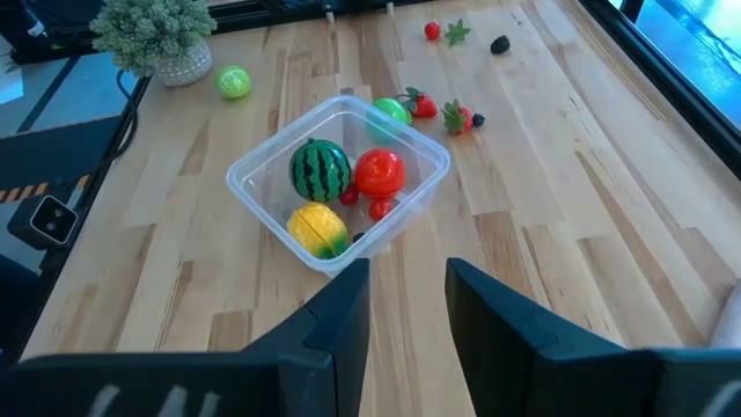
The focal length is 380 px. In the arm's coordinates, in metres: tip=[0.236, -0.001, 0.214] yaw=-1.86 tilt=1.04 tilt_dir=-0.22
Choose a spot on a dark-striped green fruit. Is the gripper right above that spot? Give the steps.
Dark-striped green fruit: at (318, 170)
Where the gripper would land: below the image
Gap right in the image ≈ -0.086 m
Gap up in the image ≈ 0.207 m
Image right, in the arm's axes = (cos(yaw), sin(yaw)) = (cos(-1.86), sin(-1.86)) = (-0.285, -0.958)
Image up, in the arm's axes = (-sin(yaw), cos(yaw)) = (0.958, -0.285)
Move = gap right · image right + gap up · image up = -0.086 · (-0.285, -0.958) + 0.207 · (0.958, -0.285) = (0.223, 0.023) m
New position = tip + move = (0.236, -0.001) + (0.223, 0.023) = (0.459, 0.022) m
Length of the move = √(0.223² + 0.023²) = 0.224 m
Lined up (within 0.02 m)? 0.224 ≥ 0.02, so no
